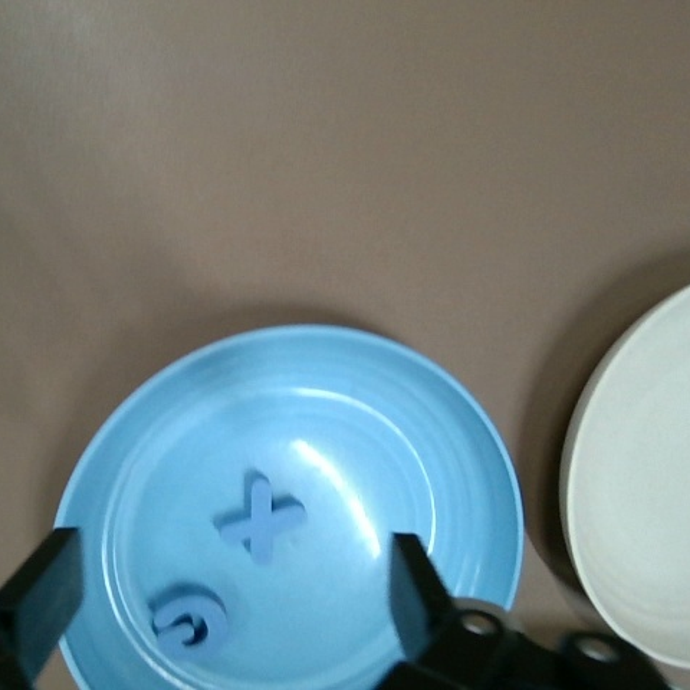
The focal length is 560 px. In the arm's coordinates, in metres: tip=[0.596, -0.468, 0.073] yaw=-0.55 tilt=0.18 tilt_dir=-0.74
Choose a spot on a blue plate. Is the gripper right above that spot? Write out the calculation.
Blue plate: at (454, 460)
Spot straight below the gripper: (216, 479)
Gap right in the image ~ 0.104 m
Gap up in the image ~ 0.002 m
Image right, in the arm's axes = (cos(yaw), sin(yaw)) = (cos(-0.55), sin(-0.55)) = (0.853, -0.523)
Image up, in the arm's axes = (-sin(yaw), cos(yaw)) = (0.523, 0.853)
Move = gap right * image right + gap up * image up = 0.104 * (0.853, -0.523) + 0.002 * (0.523, 0.853) = (0.090, -0.053) m
New position = tip + move = (0.596, -0.468) + (0.090, -0.053) = (0.686, -0.521) m
Distance to move = sqrt(0.090**2 + (-0.053)**2) = 0.104 m
Lined up (within 0.02 m)? 0.104 >= 0.02, so no
